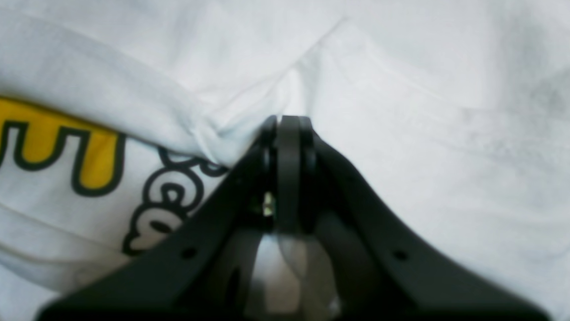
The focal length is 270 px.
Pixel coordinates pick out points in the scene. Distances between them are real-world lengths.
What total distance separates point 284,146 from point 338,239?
0.03m

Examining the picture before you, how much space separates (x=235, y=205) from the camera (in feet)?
0.24

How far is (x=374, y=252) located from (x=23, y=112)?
159 mm

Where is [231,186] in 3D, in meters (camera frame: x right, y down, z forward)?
(-0.016, 0.008, 0.081)

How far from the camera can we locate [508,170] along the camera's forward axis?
5.72 inches

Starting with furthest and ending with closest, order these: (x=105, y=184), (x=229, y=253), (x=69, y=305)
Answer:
(x=105, y=184) → (x=229, y=253) → (x=69, y=305)

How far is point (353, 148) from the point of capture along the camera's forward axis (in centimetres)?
13.1

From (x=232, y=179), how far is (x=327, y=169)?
3.0 cm

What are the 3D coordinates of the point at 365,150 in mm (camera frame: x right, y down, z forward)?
(40, -5, 132)

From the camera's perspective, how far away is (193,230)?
0.07m

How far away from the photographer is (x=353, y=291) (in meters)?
0.07

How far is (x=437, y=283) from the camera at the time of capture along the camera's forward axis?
0.164 ft

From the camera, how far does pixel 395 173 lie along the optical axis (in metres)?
0.13

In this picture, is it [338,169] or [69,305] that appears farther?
[338,169]

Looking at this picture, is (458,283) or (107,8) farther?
(107,8)

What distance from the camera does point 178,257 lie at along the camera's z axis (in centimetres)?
5.9
